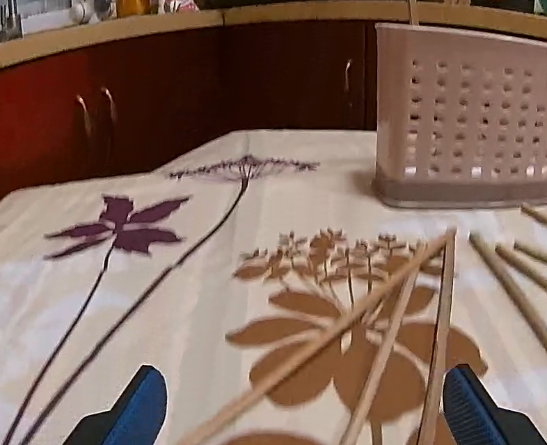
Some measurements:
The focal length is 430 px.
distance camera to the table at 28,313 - 242 millimetres
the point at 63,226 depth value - 354 millimetres
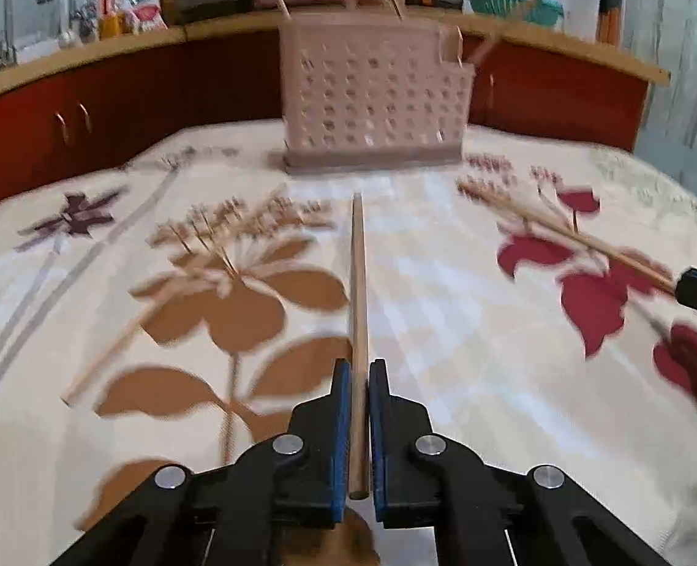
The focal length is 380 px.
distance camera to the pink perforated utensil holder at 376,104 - 308 millimetres
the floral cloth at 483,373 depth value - 163 millimetres
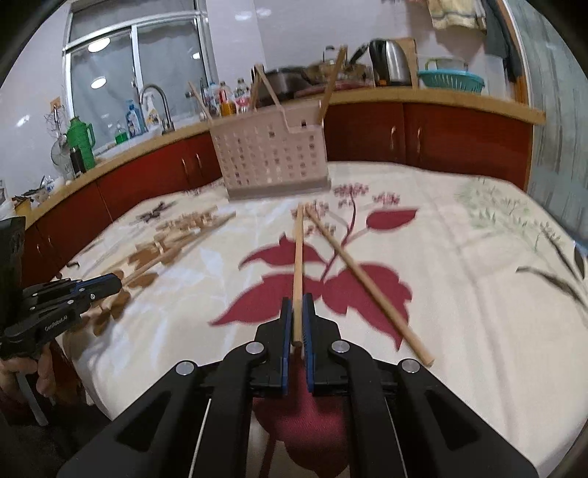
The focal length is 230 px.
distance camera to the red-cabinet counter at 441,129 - 447 millimetres
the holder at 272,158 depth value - 329 millimetres
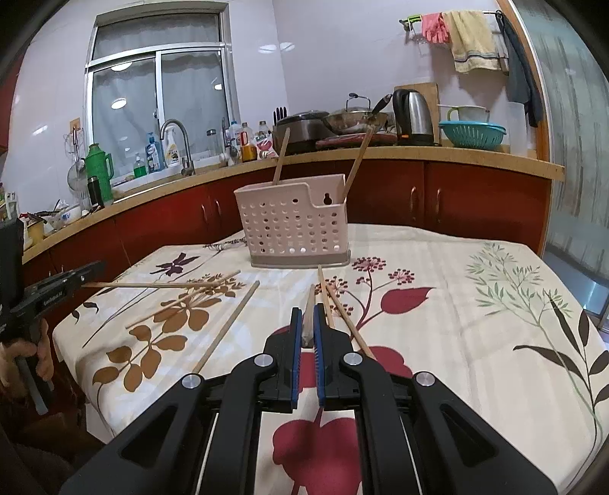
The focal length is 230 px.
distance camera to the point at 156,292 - 391 millimetres
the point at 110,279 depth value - 666 millimetres
